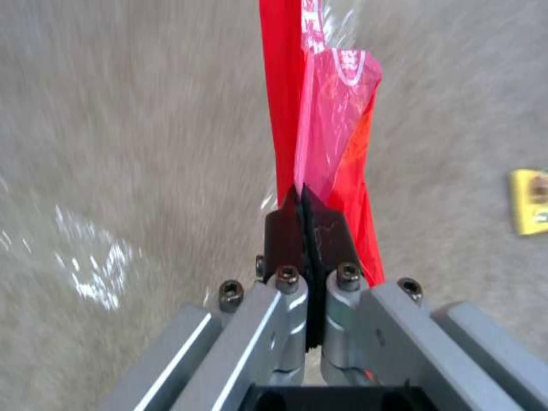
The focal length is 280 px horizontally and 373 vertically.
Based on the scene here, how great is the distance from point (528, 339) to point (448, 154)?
0.545 ft

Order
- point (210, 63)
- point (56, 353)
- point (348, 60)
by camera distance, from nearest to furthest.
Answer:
point (348, 60) < point (56, 353) < point (210, 63)

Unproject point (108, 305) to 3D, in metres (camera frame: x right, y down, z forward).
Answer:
(-0.137, 0.060, 0.231)

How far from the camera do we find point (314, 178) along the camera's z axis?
13.5cm

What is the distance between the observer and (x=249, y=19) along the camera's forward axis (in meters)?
0.293

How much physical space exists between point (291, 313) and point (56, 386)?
0.230m

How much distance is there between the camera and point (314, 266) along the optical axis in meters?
0.103

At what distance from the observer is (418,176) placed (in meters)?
0.301

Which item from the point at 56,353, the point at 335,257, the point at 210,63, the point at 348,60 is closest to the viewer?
the point at 335,257

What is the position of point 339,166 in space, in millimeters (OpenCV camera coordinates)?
(31, -14, 132)

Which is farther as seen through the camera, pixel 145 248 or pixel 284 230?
pixel 145 248

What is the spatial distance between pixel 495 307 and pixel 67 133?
1.437 ft

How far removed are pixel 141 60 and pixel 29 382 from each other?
8.70 inches

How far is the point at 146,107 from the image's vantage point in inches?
10.29

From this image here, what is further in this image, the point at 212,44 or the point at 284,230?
the point at 212,44

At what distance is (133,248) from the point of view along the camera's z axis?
24.1cm

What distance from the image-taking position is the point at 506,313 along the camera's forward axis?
294mm

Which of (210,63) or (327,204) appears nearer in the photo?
(327,204)

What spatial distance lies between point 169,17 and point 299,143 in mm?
224

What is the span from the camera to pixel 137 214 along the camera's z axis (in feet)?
0.805

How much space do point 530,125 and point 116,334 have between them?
0.477 m

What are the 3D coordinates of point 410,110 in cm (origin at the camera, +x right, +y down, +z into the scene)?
(15.3, -8.2, 31.1)

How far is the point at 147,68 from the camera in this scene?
0.876ft
